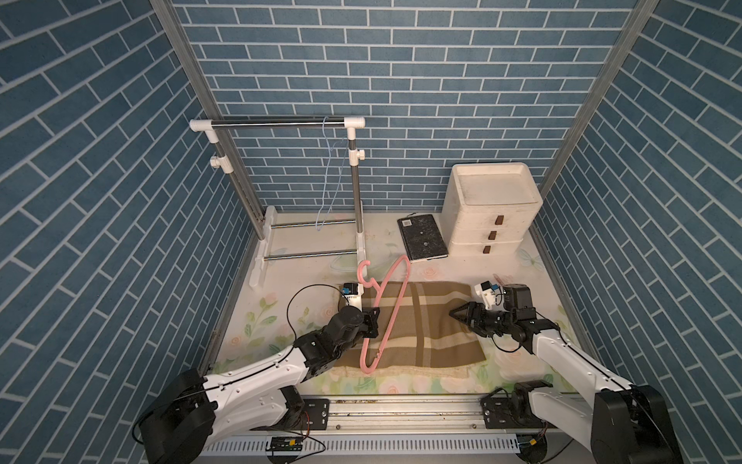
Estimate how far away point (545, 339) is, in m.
0.59
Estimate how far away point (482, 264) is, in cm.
106.6
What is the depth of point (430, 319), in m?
0.90
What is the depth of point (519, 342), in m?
0.64
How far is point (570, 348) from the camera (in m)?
0.55
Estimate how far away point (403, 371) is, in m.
0.81
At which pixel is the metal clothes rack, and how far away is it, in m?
(264, 223), 1.142 m
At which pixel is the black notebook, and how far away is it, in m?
(423, 239), 1.112 m
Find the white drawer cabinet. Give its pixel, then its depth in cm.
(487, 208), 90.7 cm
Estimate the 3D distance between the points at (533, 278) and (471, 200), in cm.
38.8
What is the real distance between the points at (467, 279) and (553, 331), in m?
0.45
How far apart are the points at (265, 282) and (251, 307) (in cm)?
9.8
